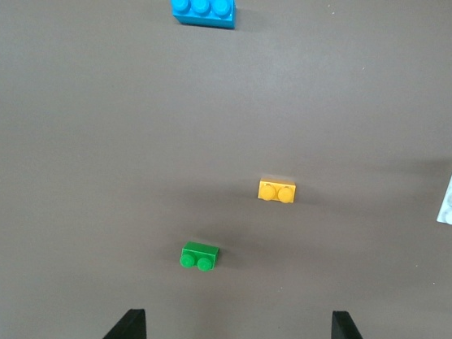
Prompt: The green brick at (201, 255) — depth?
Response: About 58.9 centimeters.

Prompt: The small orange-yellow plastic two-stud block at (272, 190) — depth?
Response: About 54.6 centimeters.

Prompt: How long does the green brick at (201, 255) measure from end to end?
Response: It's 6.5 centimeters long.

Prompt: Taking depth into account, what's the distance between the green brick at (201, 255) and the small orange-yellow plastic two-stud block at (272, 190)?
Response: Close to 18.4 centimeters.

